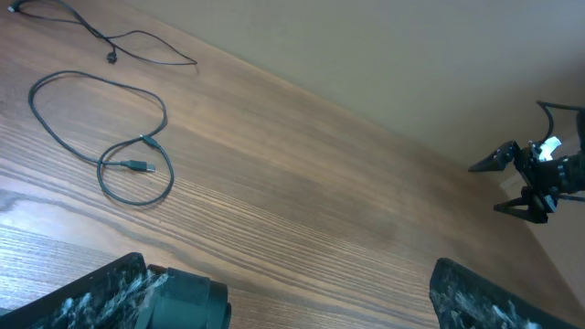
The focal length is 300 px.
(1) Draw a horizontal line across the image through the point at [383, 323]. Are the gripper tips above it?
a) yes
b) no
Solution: a
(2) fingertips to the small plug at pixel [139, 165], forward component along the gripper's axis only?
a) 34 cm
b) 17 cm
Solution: a
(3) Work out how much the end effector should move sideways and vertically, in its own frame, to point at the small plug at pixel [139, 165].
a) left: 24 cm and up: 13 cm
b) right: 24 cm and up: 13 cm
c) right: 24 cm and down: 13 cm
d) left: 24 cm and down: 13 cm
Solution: d
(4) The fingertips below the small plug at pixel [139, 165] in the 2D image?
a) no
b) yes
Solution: b
